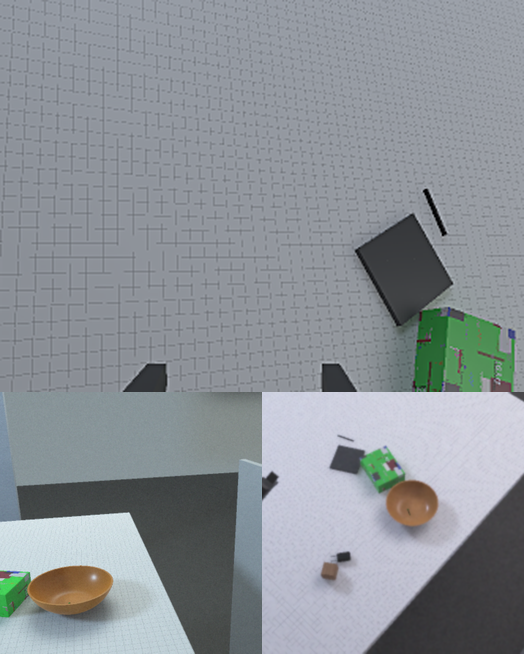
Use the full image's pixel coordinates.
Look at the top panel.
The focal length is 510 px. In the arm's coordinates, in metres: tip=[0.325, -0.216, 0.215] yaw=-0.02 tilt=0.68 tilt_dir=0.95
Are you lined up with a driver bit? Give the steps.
Driver bit: at (434, 211)
Where the gripper would land if lowered vertically: (125, 370)
Gap right in the picture: about 0.303 m
Gap up in the picture: about 0.161 m
Picture right, in the arm's axes = (cos(yaw), sin(yaw)) = (cos(-0.02), sin(-0.02)) = (1.000, -0.020)
Picture up, in the arm's axes = (-sin(yaw), cos(yaw)) = (0.020, 1.000)
Move = gap right * picture right + gap up * picture up = 0.303 * (1.000, -0.020) + 0.161 * (0.020, 1.000) = (0.306, 0.155) m
Goal = tip + move = (0.325, -0.216) + (0.306, 0.155) = (0.631, -0.061) m
Length of the move = sqrt(0.306^2 + 0.155^2) = 0.343 m
Lined up (within 0.02 m)? 0.343 >= 0.02, so no
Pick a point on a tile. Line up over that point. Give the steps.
Tile: at (404, 268)
Where the gripper would land if lowered vertically: (125, 370)
Gap right in the picture: about 0.255 m
Gap up in the picture: about 0.096 m
Picture right, in the arm's axes = (cos(yaw), sin(yaw)) = (cos(-0.02), sin(-0.02)) = (1.000, -0.020)
Picture up, in the arm's axes = (-sin(yaw), cos(yaw)) = (0.020, 1.000)
Move = gap right * picture right + gap up * picture up = 0.255 * (1.000, -0.020) + 0.096 * (0.020, 1.000) = (0.257, 0.091) m
Goal = tip + move = (0.325, -0.216) + (0.257, 0.091) = (0.582, -0.125) m
Length of the move = sqrt(0.257^2 + 0.091^2) = 0.273 m
Lined up to begin with (within 0.02 m)? 0.273 >= 0.02, so no
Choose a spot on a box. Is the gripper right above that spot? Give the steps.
Box: at (463, 380)
Where the gripper would land if lowered vertically: (125, 370)
Gap right in the picture: about 0.284 m
Gap up in the picture: about -0.007 m
Picture right, in the arm's axes = (cos(yaw), sin(yaw)) = (cos(-0.02), sin(-0.02)) = (1.000, -0.020)
Picture up, in the arm's axes = (-sin(yaw), cos(yaw)) = (0.020, 1.000)
Move = gap right * picture right + gap up * picture up = 0.284 * (1.000, -0.020) + (-0.007) * (0.020, 1.000) = (0.284, -0.013) m
Goal = tip + move = (0.325, -0.216) + (0.284, -0.013) = (0.609, -0.229) m
Length of the move = sqrt(0.284^2 + (-0.013)^2) = 0.284 m
Lined up (within 0.02 m)? 0.284 >= 0.02, so no
